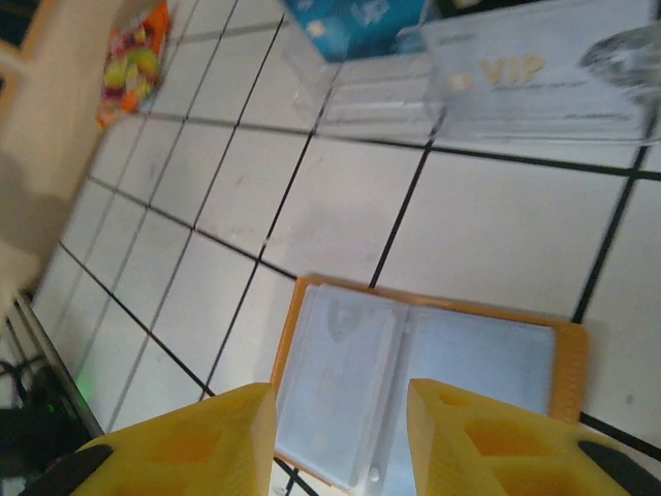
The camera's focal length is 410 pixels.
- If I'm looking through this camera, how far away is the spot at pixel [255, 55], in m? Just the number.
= 0.376
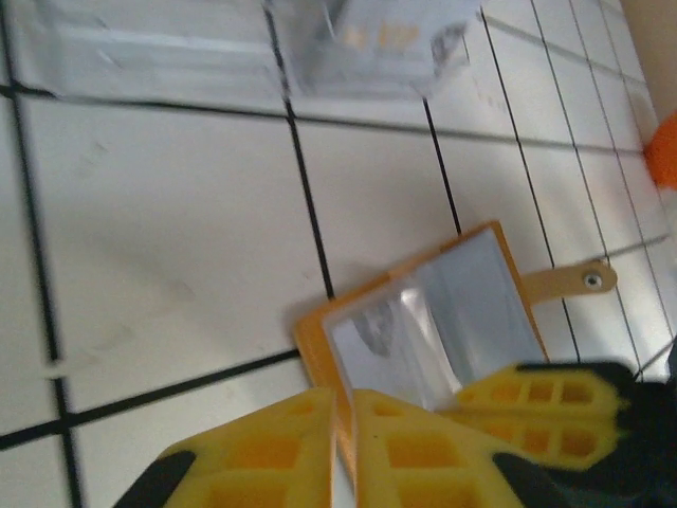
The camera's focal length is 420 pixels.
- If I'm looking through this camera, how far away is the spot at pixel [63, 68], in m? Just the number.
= 0.134
